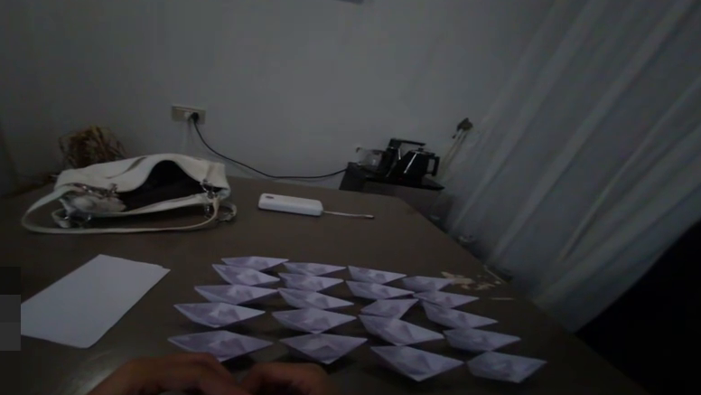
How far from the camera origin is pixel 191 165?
52.0 centimetres

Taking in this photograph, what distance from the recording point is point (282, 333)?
28.3 cm

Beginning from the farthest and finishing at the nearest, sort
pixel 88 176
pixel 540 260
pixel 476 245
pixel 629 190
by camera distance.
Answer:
pixel 476 245
pixel 540 260
pixel 629 190
pixel 88 176

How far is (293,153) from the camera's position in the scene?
1498mm

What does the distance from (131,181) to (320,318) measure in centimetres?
44.4

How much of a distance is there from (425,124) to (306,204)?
1.14 m

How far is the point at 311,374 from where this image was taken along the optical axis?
0.19 metres

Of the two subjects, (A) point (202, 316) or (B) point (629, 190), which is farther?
(B) point (629, 190)

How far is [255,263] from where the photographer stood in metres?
0.38

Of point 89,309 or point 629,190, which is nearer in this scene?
point 89,309

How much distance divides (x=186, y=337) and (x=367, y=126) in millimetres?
1477

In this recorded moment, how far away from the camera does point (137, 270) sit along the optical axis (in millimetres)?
311

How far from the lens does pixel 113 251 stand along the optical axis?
395mm

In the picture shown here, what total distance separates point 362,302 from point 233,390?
228 mm

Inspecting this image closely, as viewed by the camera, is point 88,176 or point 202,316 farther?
point 88,176

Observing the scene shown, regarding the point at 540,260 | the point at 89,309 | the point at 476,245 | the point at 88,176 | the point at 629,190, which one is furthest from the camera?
the point at 476,245

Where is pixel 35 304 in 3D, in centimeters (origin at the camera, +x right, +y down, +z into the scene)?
(-34.0, 15.4, 23.7)

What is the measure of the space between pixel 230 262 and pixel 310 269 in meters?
0.12

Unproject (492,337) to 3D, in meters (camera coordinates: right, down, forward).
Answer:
(0.161, 0.218, 0.364)

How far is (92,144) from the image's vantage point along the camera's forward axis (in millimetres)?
1025

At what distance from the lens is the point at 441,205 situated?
1.76m

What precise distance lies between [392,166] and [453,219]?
482mm

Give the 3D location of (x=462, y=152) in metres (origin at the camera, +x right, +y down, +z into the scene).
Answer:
(0.557, -0.304, 1.702)
